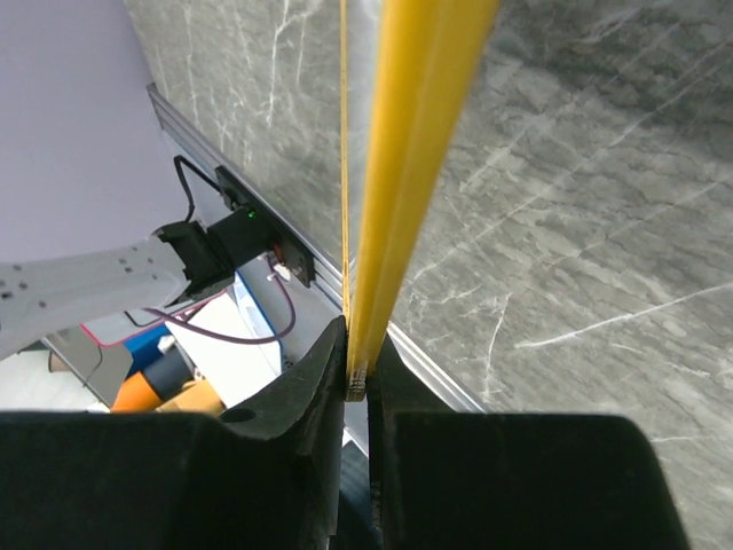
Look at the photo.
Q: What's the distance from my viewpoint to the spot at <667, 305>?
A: 20.5 cm
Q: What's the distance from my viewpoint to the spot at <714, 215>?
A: 16.9 cm
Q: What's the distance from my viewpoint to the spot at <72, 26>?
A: 54.9 cm
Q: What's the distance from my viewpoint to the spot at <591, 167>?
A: 19.6 cm
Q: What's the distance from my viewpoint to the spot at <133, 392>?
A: 241.1 cm
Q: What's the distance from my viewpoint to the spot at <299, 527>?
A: 6.4 cm
